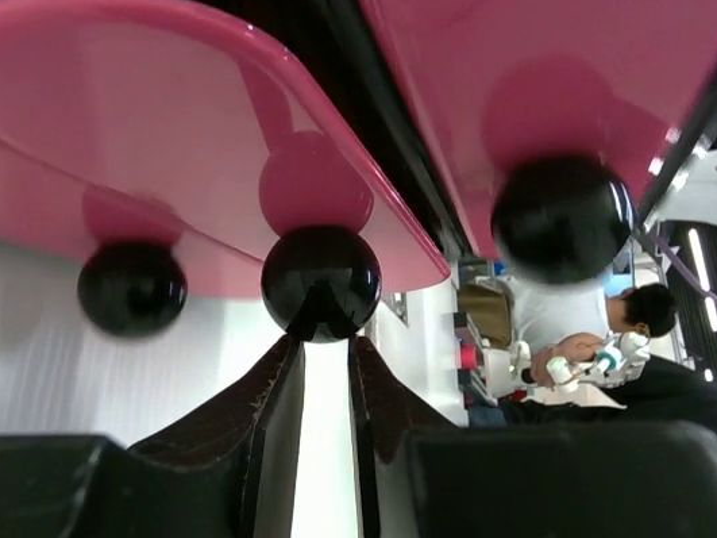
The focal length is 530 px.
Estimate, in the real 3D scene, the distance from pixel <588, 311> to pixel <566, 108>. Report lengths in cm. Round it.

Around 190 cm.

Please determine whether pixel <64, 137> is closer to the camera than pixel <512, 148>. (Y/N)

Y.

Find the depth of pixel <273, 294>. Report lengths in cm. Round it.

Around 13 cm.

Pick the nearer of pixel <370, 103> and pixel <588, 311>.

Pixel <370, 103>.

